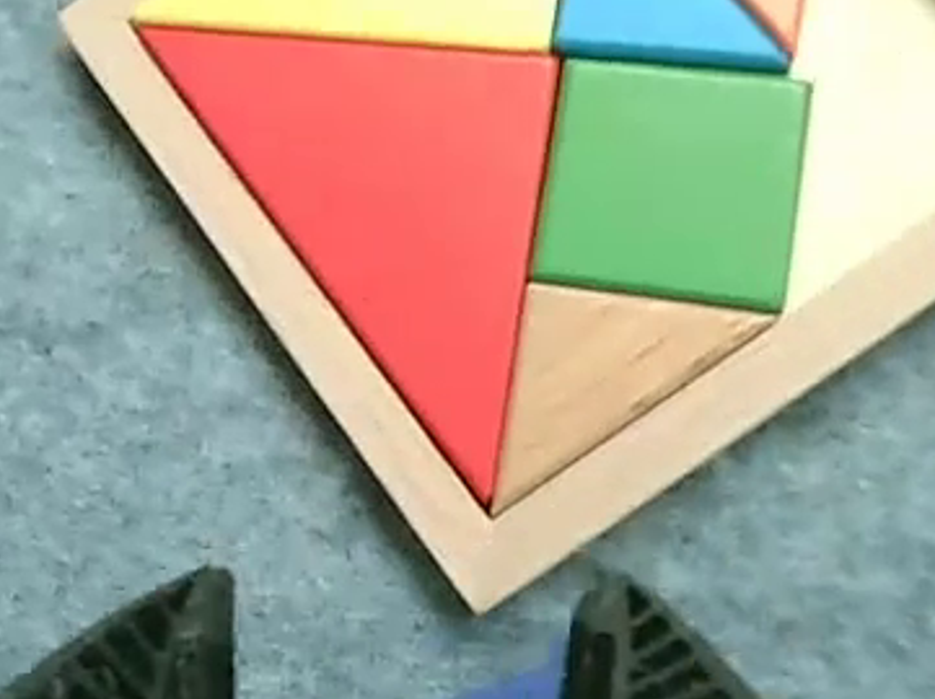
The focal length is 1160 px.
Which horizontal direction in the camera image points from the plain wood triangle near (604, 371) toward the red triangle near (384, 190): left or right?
left
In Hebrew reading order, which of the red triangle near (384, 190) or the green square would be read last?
the red triangle
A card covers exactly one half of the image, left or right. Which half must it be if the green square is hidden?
right
